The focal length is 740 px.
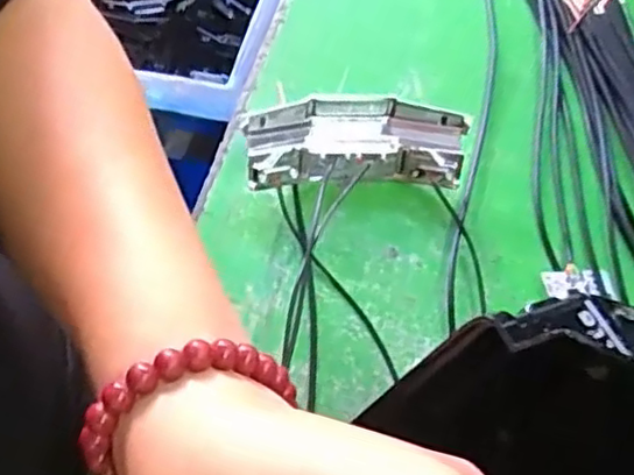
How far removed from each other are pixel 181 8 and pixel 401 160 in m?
0.561

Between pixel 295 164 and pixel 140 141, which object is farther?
pixel 295 164

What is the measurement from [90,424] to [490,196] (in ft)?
0.740

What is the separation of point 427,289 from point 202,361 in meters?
0.154

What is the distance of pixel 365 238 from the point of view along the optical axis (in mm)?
331

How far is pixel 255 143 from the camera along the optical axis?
328mm

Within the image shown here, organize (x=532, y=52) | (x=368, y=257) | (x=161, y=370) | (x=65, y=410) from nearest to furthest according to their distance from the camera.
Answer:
(x=161, y=370) < (x=65, y=410) < (x=368, y=257) < (x=532, y=52)

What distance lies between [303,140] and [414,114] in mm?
52

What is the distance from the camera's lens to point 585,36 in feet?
1.307

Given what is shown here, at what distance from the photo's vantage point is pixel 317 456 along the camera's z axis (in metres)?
0.159

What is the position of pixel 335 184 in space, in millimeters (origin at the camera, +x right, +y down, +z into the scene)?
(8, -24, 339)

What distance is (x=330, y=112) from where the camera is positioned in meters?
0.340

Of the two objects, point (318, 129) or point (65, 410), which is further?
point (318, 129)

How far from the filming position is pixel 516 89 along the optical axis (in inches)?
15.07

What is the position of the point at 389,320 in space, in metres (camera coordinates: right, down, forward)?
(0.030, 0.035, 0.312)

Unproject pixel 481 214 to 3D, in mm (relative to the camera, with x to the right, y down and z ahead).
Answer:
(75, -10, 344)

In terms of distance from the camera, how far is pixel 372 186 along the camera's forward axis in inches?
13.59

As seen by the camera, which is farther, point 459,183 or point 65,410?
point 459,183

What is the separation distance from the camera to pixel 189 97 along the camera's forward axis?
39.2 centimetres

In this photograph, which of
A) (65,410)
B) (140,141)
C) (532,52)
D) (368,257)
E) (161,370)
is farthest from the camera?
(532,52)

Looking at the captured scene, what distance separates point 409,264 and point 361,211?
0.109 feet

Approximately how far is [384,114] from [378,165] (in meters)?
0.024

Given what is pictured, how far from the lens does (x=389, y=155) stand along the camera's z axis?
342mm
